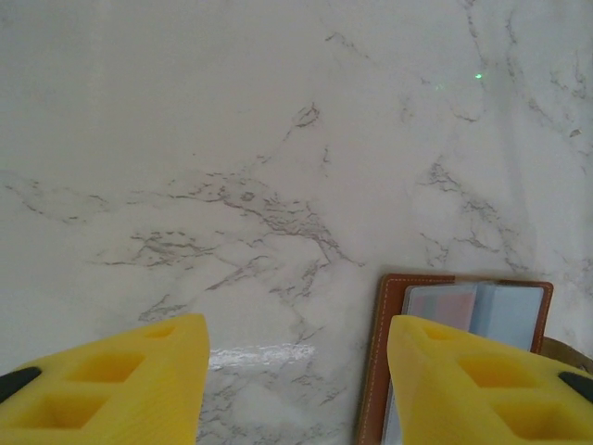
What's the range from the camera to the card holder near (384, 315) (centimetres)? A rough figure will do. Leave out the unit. 19
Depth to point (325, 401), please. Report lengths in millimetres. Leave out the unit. 186
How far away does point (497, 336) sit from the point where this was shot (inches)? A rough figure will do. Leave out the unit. 9
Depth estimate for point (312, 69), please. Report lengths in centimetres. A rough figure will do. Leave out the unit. 16
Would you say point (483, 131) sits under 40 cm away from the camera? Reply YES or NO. YES
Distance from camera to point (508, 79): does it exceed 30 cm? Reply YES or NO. NO
